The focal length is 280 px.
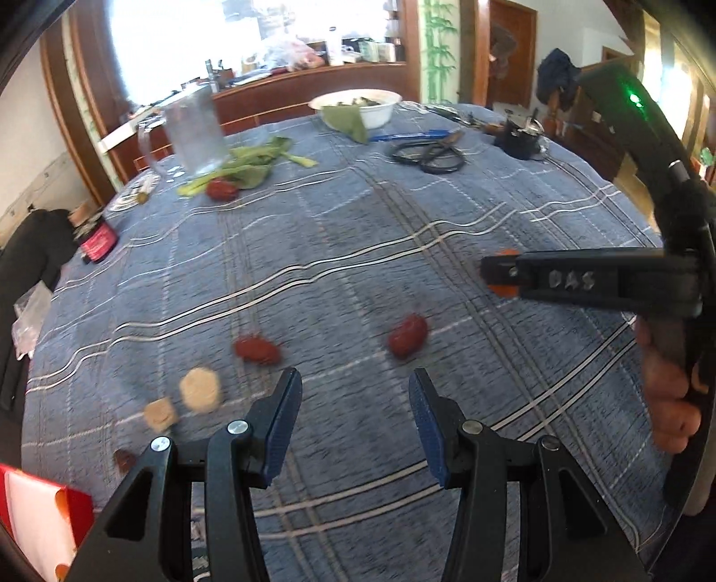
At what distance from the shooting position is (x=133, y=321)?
193mm

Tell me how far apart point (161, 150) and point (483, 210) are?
109.7 centimetres

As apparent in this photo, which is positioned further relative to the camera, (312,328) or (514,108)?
(514,108)

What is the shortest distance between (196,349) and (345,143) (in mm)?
341

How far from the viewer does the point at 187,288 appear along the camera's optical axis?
0.211 metres

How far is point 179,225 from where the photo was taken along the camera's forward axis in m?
0.275

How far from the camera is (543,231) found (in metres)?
0.221

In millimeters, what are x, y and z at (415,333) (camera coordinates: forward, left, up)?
(157, -35, -18)

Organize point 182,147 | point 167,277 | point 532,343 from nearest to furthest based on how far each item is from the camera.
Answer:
point 532,343
point 167,277
point 182,147

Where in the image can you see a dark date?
(124, 459)

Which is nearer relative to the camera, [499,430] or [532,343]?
[499,430]

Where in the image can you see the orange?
(503, 290)

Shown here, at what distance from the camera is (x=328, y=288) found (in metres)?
0.195

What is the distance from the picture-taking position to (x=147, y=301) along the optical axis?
0.677 feet

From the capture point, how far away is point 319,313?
184 millimetres

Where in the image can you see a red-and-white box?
(31, 519)

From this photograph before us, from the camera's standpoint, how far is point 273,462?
2.64 inches

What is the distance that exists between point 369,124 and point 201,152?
25.5 cm

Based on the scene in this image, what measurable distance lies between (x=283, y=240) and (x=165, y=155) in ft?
3.215

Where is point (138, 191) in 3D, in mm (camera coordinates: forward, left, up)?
(360, 398, 204)
